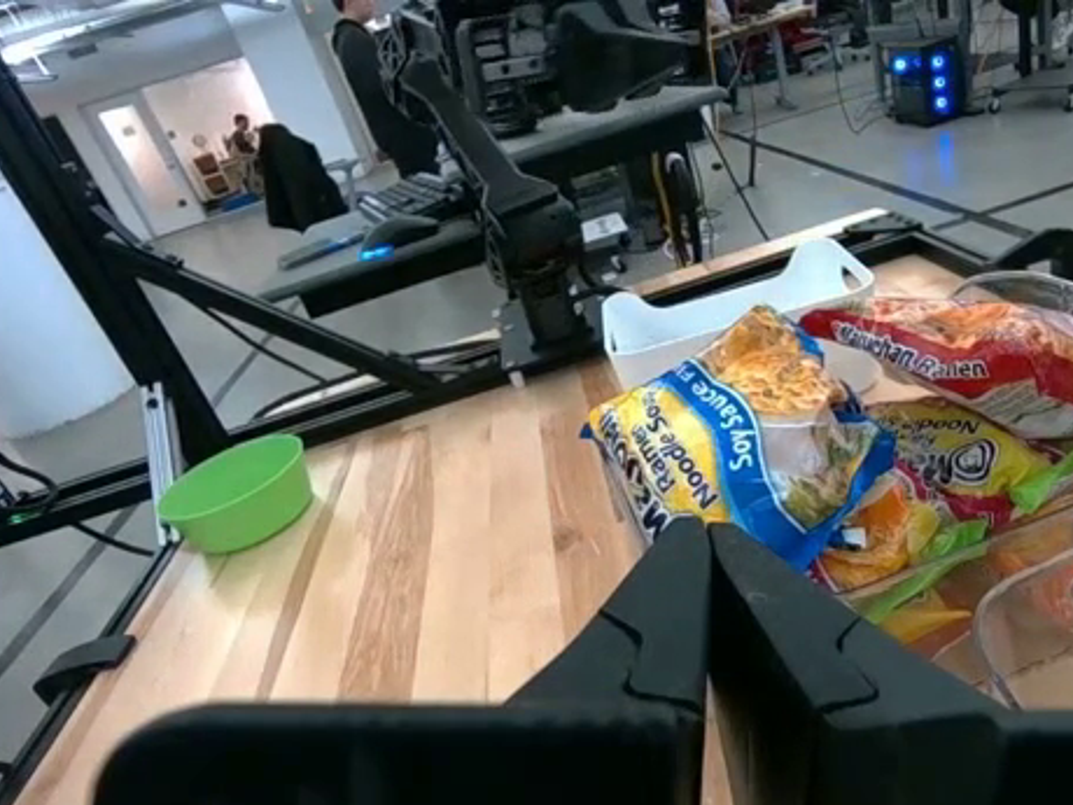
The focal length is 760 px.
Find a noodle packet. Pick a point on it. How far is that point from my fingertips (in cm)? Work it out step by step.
Where the fingertips would meet: at (711, 554), depth ≈ 10.9 cm
Noodle packet: at (1064, 376), depth ≈ 27.8 cm
Forward = object depth - fingertip depth = 27.8 - 10.9 = 16.9 cm
Right of the fingertips ≈ 14.7 cm
Down from the fingertips ≈ -3.7 cm
Distance = √(forward² + right² + down²) = √(16.9² + 14.7² + (-3.7)²) = 22.7 cm
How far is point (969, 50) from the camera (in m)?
4.76
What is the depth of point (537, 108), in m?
0.47
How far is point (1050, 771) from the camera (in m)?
0.04
